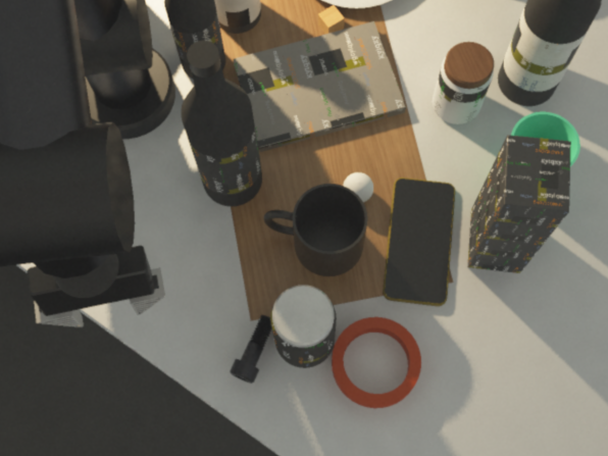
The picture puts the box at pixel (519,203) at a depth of 83.6 centimetres.
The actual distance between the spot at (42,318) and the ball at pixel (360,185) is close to 41.8 centimetres.
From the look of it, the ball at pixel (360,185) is 103.5 centimetres from the camera.
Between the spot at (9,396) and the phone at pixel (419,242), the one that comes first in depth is the phone at pixel (419,242).
